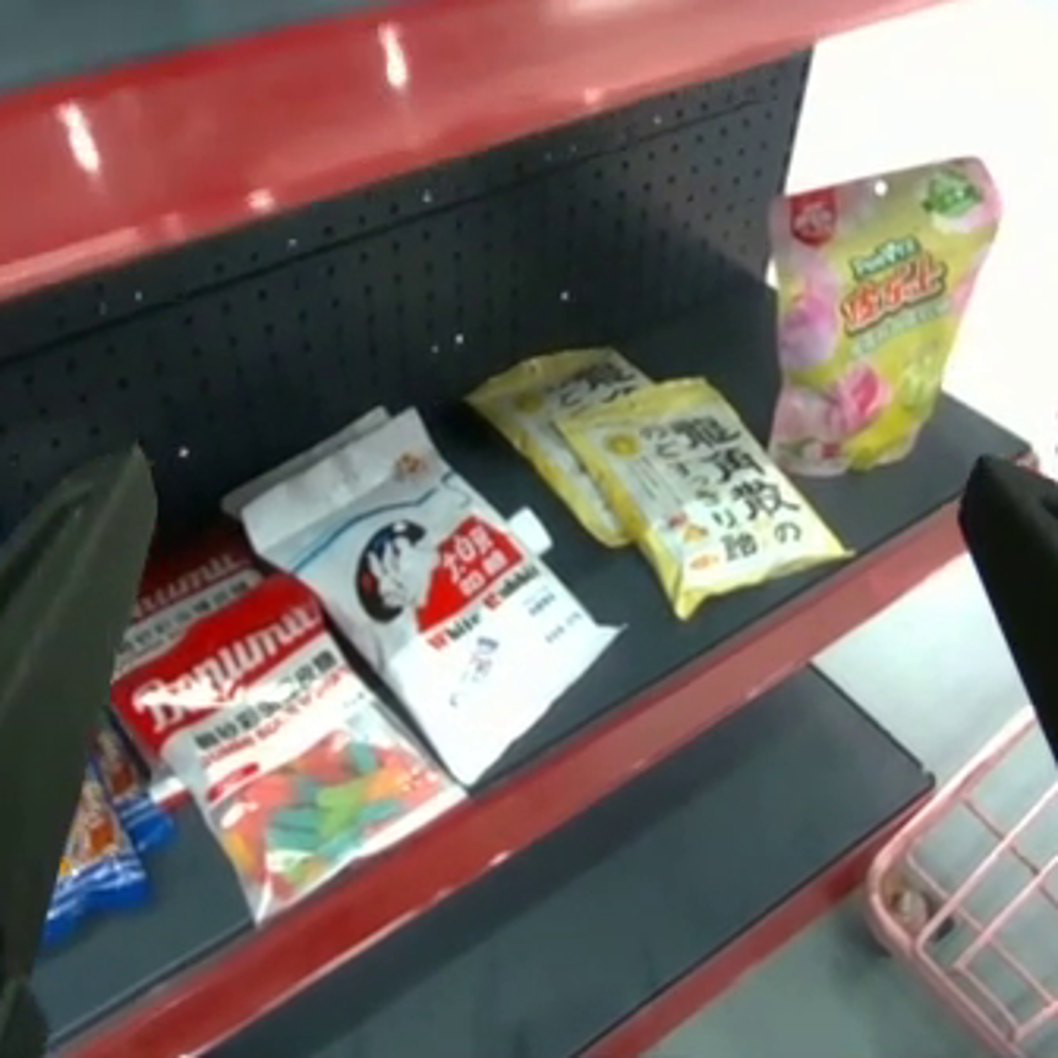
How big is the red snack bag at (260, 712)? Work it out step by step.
Real size ≈ 16.3 cm
Edge pixels: (199, 621), (360, 859)
Size in the image = sqrt((360 - 199)^2 + (859 - 621)^2) = 287 px
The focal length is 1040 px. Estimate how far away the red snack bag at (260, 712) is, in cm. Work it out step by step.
Depth = focal length * real size / size in the image = 1040 * 16.3 / 287 = 59.1 cm
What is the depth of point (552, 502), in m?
0.711
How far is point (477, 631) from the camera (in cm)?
60.3
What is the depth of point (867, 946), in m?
0.970
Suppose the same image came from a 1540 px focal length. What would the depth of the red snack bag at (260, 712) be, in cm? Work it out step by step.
Depth = focal length * real size / size in the image = 1540 * 16.3 / 287 = 87.5 cm
